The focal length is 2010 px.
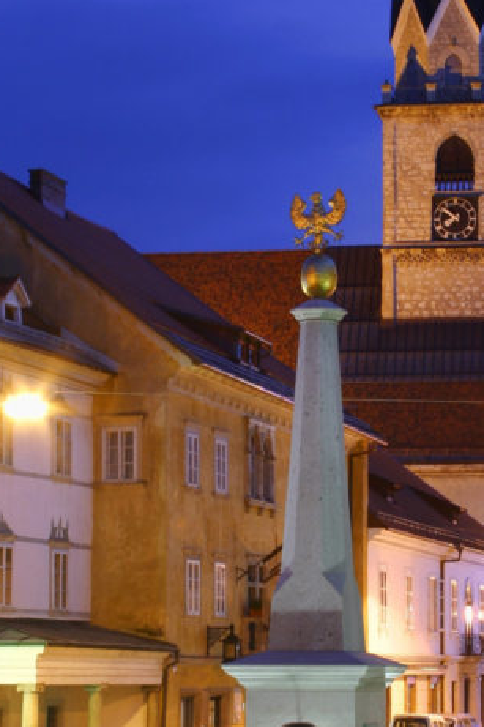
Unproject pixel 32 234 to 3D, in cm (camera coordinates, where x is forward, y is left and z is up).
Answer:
(4636, 481, 297)

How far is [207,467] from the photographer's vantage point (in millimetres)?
47958

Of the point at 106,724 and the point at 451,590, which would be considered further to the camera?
the point at 451,590

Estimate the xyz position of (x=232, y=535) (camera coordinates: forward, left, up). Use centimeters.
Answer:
(4965, 23, -426)

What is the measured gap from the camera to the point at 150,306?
50544 mm

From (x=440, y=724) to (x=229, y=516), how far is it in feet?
24.8

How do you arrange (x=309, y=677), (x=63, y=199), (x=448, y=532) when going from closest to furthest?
(x=309, y=677), (x=63, y=199), (x=448, y=532)

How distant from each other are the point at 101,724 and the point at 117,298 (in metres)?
9.61

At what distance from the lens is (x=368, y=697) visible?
14.8 m

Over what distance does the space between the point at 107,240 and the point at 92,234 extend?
6.20 feet

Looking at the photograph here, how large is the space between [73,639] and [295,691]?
25607mm

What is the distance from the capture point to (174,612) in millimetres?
45284

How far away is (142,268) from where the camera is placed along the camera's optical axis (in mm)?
58574

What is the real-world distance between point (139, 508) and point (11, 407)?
932 centimetres

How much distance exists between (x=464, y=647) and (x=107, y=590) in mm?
27536

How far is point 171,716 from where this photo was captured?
4451 cm

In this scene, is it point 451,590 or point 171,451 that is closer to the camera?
point 171,451

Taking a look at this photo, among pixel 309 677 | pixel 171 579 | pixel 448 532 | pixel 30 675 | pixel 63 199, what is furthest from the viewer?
pixel 448 532

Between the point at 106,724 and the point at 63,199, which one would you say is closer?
the point at 106,724

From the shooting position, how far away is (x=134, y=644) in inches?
1689

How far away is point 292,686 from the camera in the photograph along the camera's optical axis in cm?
1452

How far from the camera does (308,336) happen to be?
1553 centimetres

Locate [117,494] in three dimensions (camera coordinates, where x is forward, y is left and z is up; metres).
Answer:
(45.61, 2.83, -2.97)
